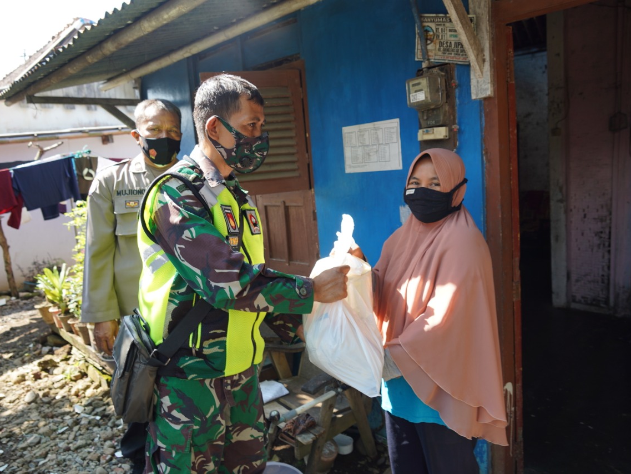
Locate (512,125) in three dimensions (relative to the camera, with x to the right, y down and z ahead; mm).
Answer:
(1043, -587, 2551)

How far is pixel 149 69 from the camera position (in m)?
5.00

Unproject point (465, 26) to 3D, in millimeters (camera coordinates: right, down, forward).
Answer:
(706, -991, 2272)

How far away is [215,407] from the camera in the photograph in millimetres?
1814

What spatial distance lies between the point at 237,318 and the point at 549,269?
7150 mm

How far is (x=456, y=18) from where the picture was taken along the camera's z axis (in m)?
2.24

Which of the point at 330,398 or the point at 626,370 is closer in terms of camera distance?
the point at 330,398

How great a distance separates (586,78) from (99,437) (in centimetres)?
592

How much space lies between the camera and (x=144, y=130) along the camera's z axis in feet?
9.53

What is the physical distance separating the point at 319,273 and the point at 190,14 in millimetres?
2416

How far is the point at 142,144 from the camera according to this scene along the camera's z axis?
2.93 meters

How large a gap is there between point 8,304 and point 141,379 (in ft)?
30.8

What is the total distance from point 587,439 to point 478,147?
7.54 ft

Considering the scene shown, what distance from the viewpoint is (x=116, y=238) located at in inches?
115

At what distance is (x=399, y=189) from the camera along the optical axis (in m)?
3.08

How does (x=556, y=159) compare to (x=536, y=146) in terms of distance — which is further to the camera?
(x=536, y=146)

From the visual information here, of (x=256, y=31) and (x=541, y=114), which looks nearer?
(x=256, y=31)

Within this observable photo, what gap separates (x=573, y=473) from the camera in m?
3.03

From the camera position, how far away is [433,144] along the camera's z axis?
108 inches

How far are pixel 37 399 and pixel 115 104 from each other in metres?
3.44

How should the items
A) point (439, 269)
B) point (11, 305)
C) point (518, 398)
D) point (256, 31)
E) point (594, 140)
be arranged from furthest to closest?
point (11, 305) → point (594, 140) → point (256, 31) → point (518, 398) → point (439, 269)

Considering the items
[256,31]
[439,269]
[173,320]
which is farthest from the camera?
[256,31]

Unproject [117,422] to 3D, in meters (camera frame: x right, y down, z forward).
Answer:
(-1.73, 1.62, 4.21)
